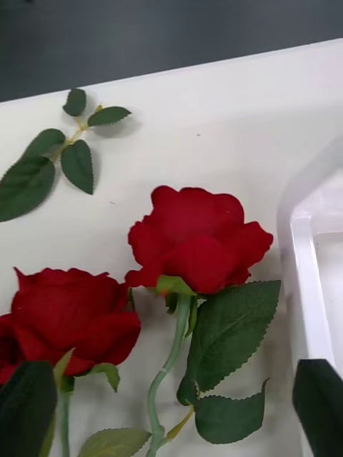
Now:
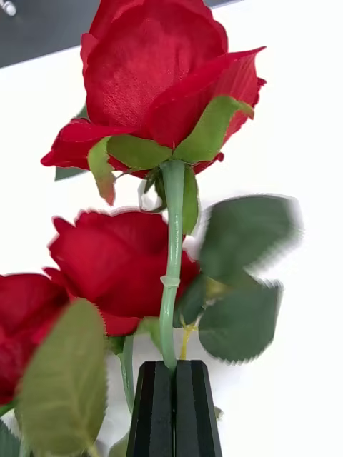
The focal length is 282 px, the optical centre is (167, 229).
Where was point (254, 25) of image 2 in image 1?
[173, 88]
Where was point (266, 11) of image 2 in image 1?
[183, 77]
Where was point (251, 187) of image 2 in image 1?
hidden
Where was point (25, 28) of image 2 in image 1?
out of view
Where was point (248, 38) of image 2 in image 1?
[167, 99]
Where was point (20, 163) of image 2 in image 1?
out of view
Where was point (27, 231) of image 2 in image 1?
out of view
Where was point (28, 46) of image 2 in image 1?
out of view
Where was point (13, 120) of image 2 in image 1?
out of view
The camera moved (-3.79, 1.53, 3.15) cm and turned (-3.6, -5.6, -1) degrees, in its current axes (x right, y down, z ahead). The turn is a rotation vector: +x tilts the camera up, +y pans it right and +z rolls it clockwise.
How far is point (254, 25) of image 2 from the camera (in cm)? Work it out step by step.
Match in image 1: (173, 88)
Lens distortion: too large to triangulate
Depth by eye ≈ 23.3 cm
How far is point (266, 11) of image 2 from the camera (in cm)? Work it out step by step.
Match in image 1: (183, 77)
Lens distortion: too large to triangulate
Depth by eye ≈ 23.4 cm
